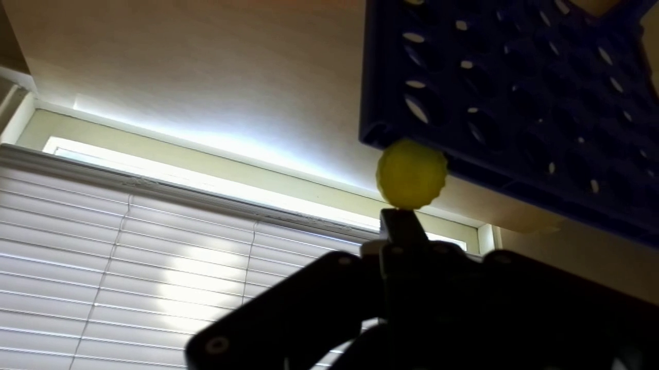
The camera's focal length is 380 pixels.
Behind the spot at (624,75), at a greater camera distance, sits the spot at (582,249), by 0.477 m.
In this image, the depth of the spot at (430,199) is roughly 0.160 m.
From the look of it, the spot at (44,327) is 0.461 m from the camera.
The actual distance between the spot at (44,327) and the spot at (176,15) is close to 0.405 m.
From the camera's viewpoint, the closer of the spot at (45,265) and the spot at (176,15) is the spot at (176,15).
The image puts the spot at (291,126) at a depth of 0.552 m.
Measured in 3D, the distance from the spot at (430,199) to the spot at (624,75) is 0.240 m.
The direct distance between the spot at (45,265) and the spot at (291,126) works out to 0.370 m.
